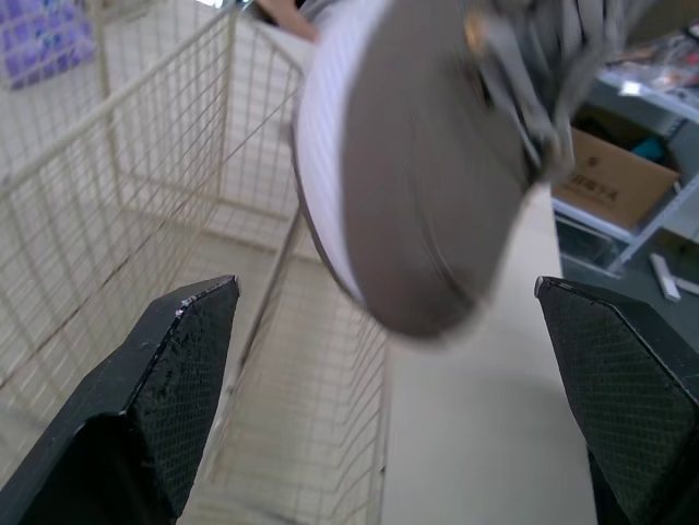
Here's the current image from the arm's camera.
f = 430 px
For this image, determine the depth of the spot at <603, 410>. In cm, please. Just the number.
7.7
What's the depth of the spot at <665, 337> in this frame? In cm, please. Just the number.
6.3
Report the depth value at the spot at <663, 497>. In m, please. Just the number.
0.064
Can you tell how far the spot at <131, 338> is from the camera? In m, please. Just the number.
0.065
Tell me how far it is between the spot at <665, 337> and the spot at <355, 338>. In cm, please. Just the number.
28.4
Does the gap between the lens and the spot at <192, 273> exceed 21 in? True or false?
False.
